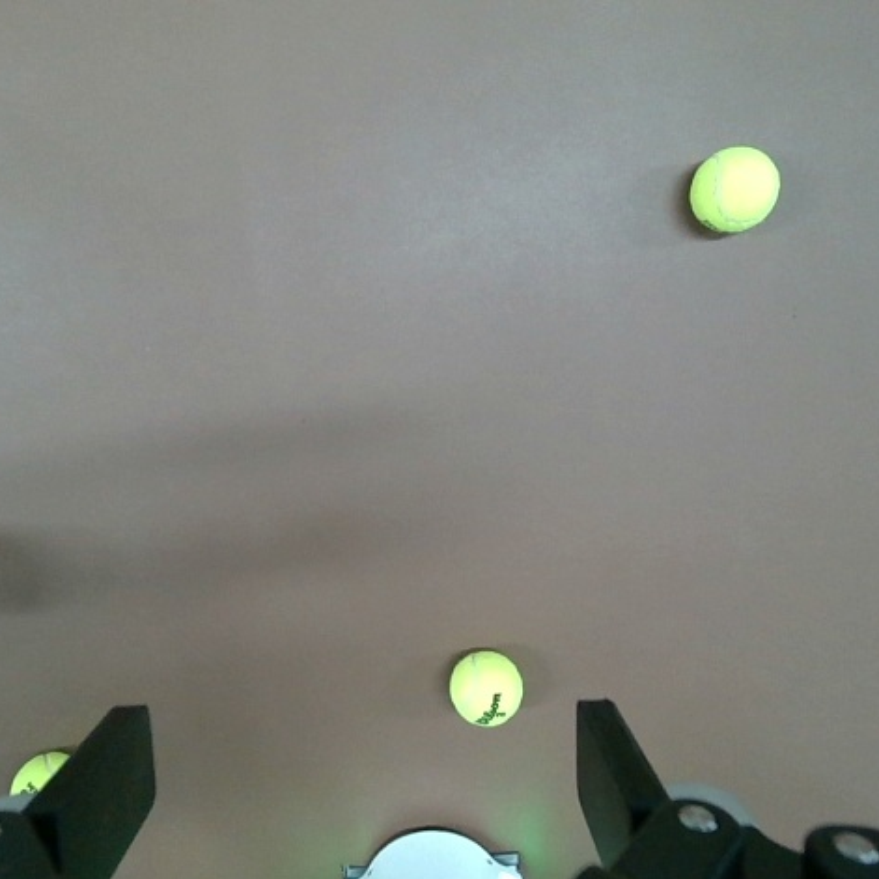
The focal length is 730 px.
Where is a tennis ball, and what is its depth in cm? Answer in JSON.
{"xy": [734, 185], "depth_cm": 55.9}
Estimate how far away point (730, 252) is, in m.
0.62
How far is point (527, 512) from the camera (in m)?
0.68
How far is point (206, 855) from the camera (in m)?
0.76
